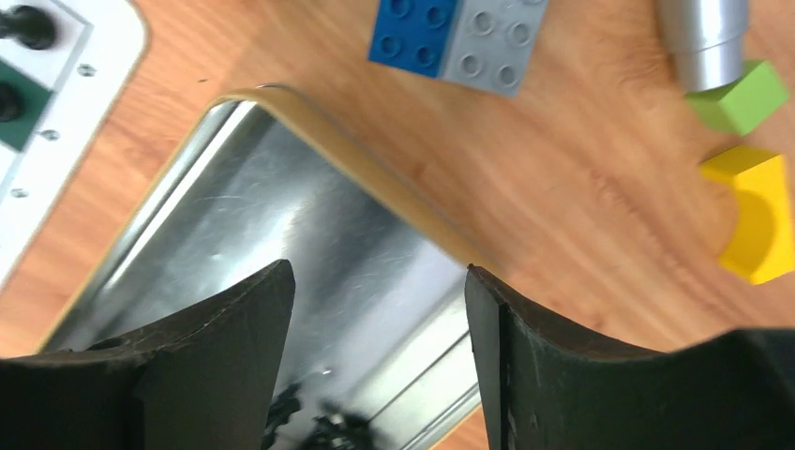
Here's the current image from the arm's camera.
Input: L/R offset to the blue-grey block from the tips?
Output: 4.7 cm to the right.
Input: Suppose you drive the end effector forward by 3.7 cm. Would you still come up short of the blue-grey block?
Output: Yes.
